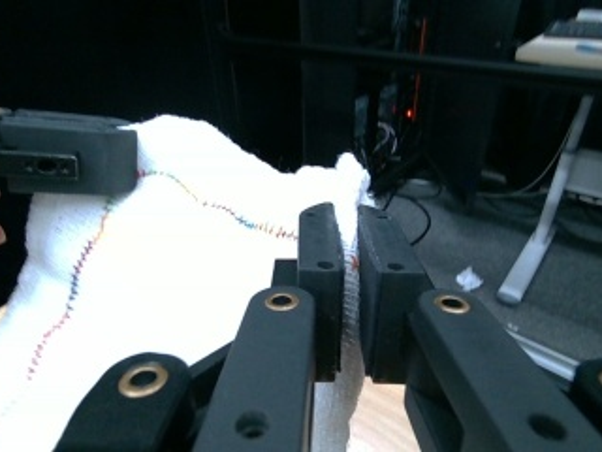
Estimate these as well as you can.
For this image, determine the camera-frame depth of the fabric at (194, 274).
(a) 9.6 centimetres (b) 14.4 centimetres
b
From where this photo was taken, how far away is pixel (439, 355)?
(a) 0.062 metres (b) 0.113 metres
a
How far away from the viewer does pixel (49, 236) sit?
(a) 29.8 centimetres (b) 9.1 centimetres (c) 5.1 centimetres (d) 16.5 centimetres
d
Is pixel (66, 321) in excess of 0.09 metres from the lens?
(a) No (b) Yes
b
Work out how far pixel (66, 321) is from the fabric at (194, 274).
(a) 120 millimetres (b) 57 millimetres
b
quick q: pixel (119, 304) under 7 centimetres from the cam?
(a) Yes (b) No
b
